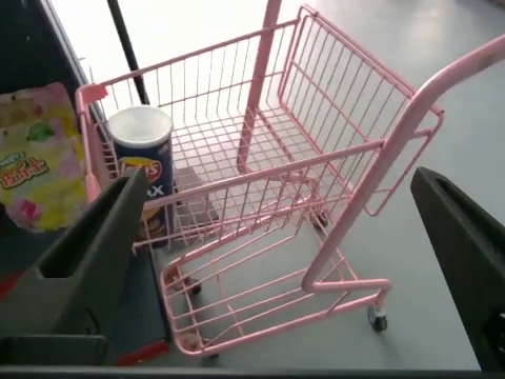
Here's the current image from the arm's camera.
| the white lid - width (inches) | 3 |
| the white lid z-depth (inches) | 15 |
